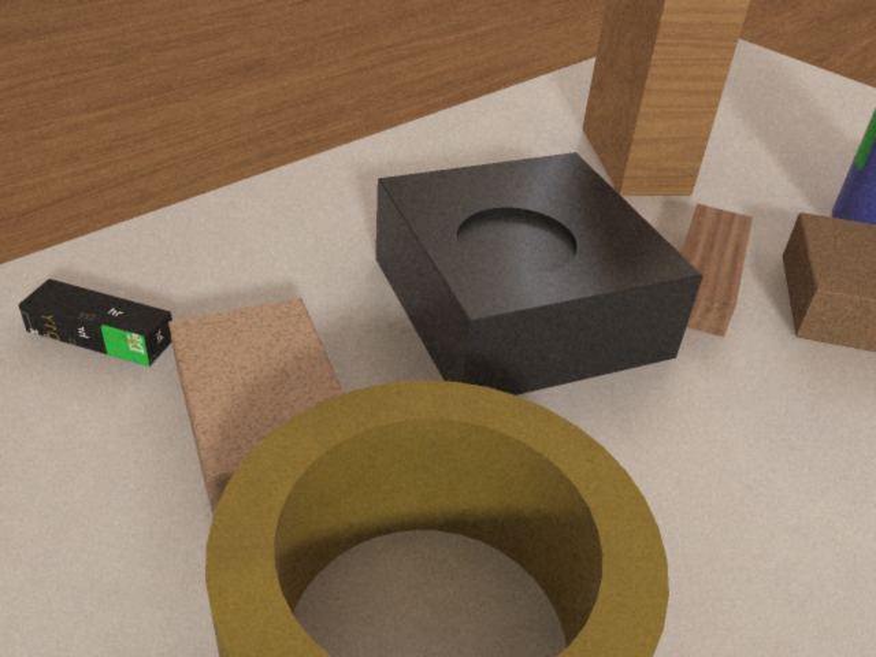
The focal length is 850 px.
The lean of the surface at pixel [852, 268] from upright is 90°.
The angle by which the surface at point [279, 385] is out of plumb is 90°.
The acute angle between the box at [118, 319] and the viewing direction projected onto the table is 75°.
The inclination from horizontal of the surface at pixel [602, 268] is 0°.
